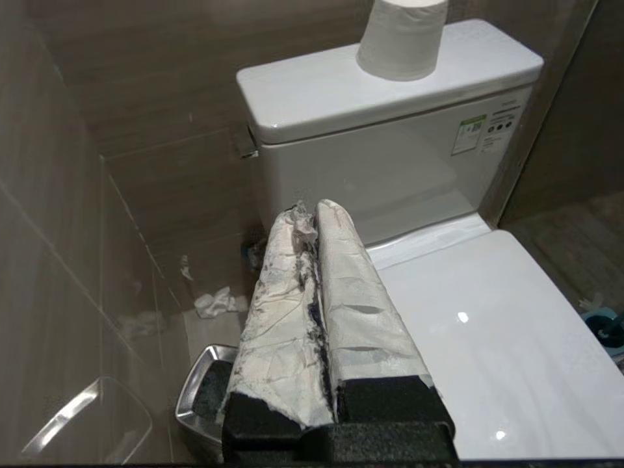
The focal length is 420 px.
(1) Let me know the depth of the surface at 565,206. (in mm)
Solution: 1425 mm.
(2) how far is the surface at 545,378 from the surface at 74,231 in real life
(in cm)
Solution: 68.0 cm.
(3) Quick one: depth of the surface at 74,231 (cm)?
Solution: 53.1 cm.
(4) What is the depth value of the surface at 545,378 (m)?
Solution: 0.619 m.
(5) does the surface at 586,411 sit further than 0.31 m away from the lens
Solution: Yes.
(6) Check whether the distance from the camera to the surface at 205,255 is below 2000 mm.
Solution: Yes.
